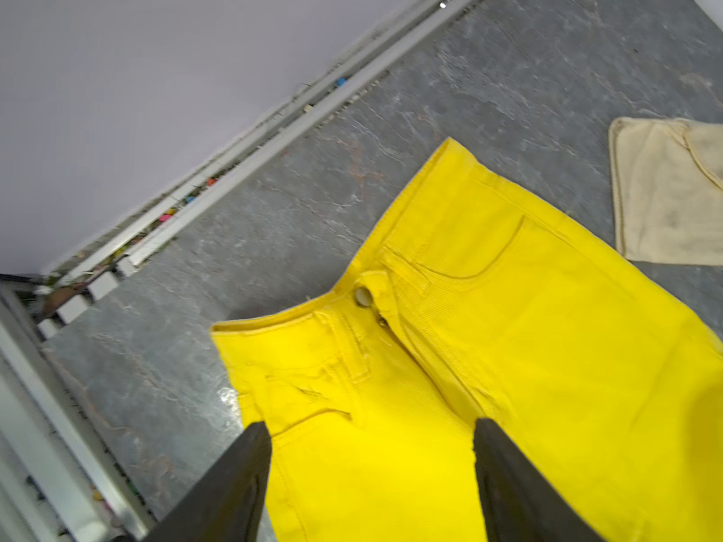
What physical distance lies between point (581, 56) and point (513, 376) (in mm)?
315

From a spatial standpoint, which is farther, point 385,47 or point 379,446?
point 385,47

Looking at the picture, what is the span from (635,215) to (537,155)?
10.7 centimetres

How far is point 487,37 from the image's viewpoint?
1.011 ft

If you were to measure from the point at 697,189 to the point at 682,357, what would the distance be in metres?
0.155

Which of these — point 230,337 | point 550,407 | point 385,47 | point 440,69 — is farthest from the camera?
point 385,47

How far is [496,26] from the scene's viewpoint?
1.019 feet

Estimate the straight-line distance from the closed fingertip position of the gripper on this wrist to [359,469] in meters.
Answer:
0.177

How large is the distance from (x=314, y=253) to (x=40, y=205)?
0.217m

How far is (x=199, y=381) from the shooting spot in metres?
0.249

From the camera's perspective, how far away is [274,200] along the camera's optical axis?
0.892 ft

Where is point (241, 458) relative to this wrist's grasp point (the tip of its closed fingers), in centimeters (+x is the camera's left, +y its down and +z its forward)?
(3.1, -0.5, -1.8)

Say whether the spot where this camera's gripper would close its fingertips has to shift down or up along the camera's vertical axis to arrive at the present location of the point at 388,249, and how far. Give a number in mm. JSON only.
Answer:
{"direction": "up", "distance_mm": 67}

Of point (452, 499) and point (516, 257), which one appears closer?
point (452, 499)

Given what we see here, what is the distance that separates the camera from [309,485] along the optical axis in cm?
24.0

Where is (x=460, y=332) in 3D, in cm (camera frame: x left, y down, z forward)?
(-8.6, 5.0, 26.5)

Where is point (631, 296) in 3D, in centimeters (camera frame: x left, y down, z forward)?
(-25.3, 2.3, 28.3)

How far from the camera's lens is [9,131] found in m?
0.191

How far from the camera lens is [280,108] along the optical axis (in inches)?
12.66

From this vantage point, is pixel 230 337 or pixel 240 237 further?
pixel 240 237

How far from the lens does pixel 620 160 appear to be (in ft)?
0.970

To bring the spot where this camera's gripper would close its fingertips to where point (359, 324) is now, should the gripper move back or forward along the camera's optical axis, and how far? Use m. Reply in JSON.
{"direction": "forward", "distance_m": 0.149}

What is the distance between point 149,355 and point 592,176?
429mm

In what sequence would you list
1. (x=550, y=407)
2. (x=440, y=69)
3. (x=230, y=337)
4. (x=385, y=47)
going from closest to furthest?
(x=230, y=337) → (x=550, y=407) → (x=440, y=69) → (x=385, y=47)

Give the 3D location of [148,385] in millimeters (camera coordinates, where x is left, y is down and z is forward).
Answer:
(171, 86, 247)

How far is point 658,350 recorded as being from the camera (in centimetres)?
27.8

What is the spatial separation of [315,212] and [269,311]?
9.1 cm
